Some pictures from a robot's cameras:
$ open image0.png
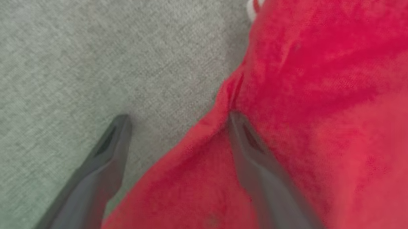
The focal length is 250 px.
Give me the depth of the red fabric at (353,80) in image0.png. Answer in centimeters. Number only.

10.6

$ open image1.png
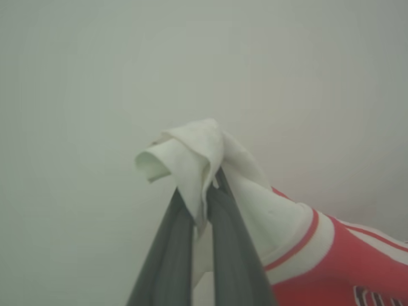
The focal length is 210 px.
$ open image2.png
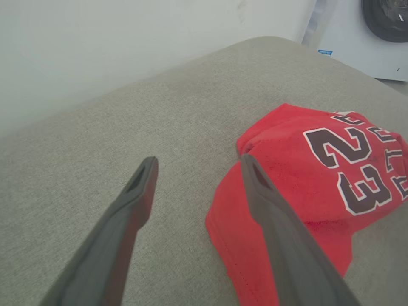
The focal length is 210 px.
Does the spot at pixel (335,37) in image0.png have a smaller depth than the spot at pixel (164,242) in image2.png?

yes

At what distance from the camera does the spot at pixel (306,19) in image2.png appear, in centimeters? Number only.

92.4

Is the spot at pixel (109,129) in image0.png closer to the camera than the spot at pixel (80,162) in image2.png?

yes

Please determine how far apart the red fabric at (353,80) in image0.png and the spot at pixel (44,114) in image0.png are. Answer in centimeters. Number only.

12.4

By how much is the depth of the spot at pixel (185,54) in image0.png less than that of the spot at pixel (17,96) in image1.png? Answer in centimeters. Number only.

17.0

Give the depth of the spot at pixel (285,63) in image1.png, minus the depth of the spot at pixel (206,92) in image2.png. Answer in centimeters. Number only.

-9.3

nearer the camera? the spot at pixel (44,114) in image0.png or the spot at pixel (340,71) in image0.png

spot at pixel (44,114) in image0.png

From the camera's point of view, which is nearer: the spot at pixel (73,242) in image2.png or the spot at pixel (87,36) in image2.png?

spot at pixel (73,242) in image2.png

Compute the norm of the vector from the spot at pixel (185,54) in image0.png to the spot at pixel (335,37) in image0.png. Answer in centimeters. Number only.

6.4

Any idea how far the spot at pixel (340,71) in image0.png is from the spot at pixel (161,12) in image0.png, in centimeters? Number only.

7.8

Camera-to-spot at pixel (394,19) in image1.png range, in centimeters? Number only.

25.7

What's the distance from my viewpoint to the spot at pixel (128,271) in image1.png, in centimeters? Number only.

34.1

